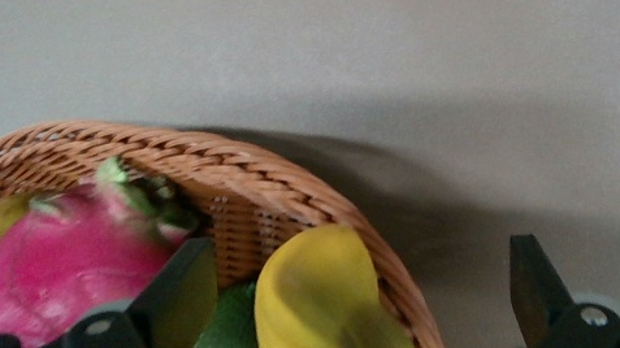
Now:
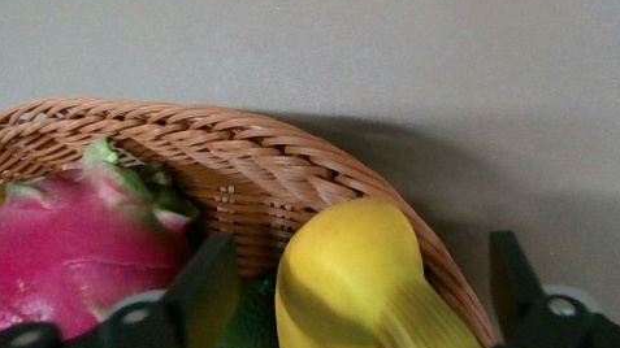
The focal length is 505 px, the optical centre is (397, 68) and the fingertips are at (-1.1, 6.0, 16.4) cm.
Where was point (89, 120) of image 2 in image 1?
[97, 142]
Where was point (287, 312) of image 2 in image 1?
[265, 318]
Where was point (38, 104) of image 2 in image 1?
[52, 126]
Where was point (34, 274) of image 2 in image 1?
[53, 283]
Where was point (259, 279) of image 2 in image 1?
[247, 282]
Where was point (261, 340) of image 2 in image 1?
[246, 337]
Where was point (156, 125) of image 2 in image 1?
[156, 149]
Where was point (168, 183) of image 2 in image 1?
[171, 196]
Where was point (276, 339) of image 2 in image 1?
[256, 340]
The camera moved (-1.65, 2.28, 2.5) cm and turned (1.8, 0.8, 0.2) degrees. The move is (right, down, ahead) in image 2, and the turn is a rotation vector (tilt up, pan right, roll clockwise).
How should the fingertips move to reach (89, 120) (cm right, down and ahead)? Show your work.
In image 1: (97, 142)
Lens distortion: small
With the camera's turn undone = (97, 142) rotated by (-1.8, -0.8, -0.2) degrees = (86, 160)
Disparity in y = 160 - 120 = 40 px
Pixels from centre = 160 - 68 = 92 px
Depth = (focal length * move down - pixels from centre * move ahead) / disparity = (505 * 2.28 - 92 * 2.5) / 40 = (1151.4 - 230) / 40 = 921.4 / 40 = 23.0 cm
Right of the camera: about -14.2 cm
Down from the camera: about 2.4 cm
From the fingertips = (right, down, depth) - fingertips = (-14.2, 2.4, 23.0) - (-1.1, 6.0, 16.4) = (-13.1, -3.6, 6.6) cm
Between the fingers? no
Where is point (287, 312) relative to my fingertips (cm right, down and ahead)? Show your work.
In image 1: (265, 318)
Lens distortion: small
With the camera's turn undone = (265, 318) rotated by (-1.8, -0.8, -0.2) degrees = (256, 340)
Disparity in x = 256 - 287 = -31 px
Pixels from centre = 256 - 397 = -141 px
Depth = (focal length * move right - pixels from centre * move ahead) / disparity = (505 * (-1.65) - (-141) * 2.5) / (-31) = (-833.25 - (-352.5)) / (-31) = -480.75 / (-31) = 15.5 cm
Right of the camera = (x - centre x) * depth / focal length = (287 - 397) * 15.5 / 505 = -3.4 cm
Down from the camera = (y - centre y) * depth / focal length = (312 - 68) * 15.5 / 505 = 7.5 cm
From the fingertips = (right, down, depth) - fingertips = (-3.4, 7.5, 15.5) - (-1.1, 6.0, 16.4) = (-2.3, 1.5, -0.9) cm
Between the fingers? maybe
